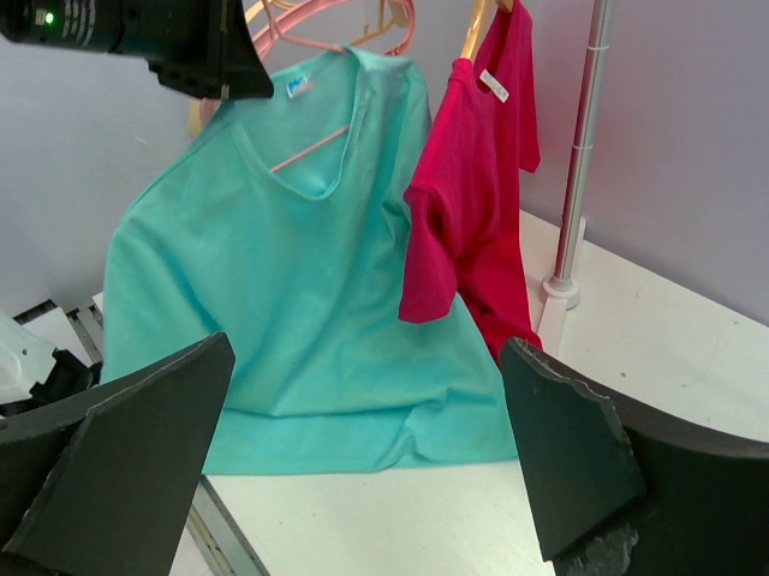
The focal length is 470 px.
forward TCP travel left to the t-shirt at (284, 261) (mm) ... 262
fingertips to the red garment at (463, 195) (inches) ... 16.5
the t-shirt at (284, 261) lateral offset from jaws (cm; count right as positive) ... -10.2
